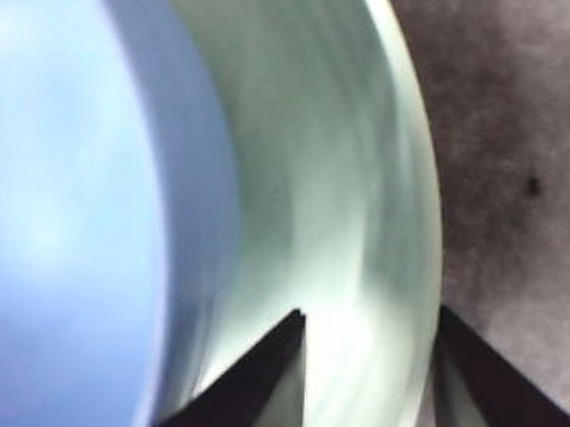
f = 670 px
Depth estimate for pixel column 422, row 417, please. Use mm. 143
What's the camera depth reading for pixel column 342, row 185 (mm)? 147
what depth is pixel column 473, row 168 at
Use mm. 129
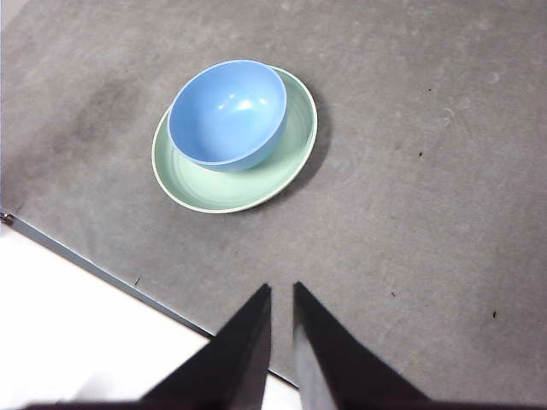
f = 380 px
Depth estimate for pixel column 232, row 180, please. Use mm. 438
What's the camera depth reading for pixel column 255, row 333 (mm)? 89
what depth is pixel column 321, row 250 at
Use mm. 382
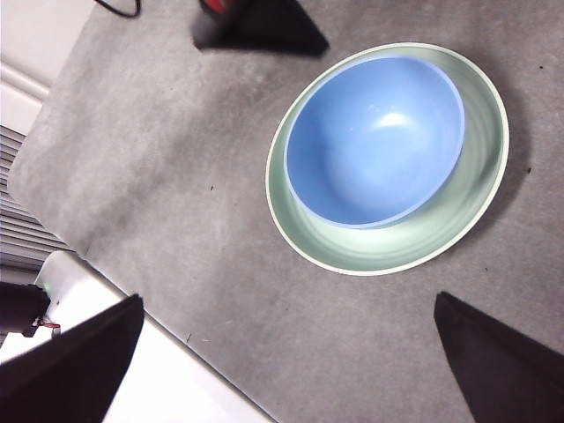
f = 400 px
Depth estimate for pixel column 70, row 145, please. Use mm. 625
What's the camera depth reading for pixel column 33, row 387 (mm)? 77
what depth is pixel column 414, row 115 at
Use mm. 332
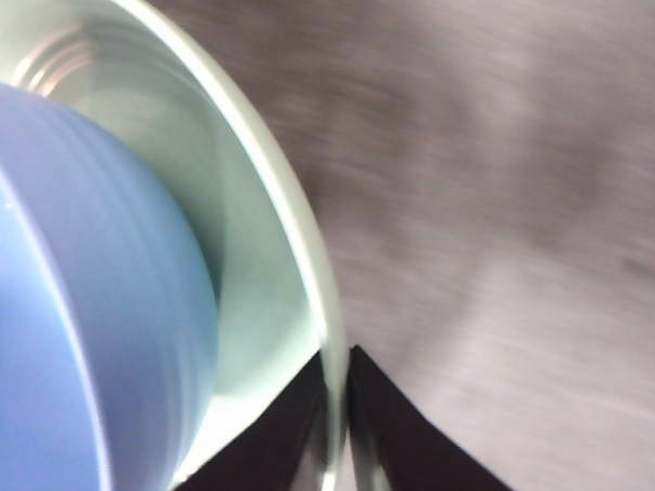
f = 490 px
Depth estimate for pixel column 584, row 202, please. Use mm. 133
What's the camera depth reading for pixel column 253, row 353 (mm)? 155
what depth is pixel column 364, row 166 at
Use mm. 159
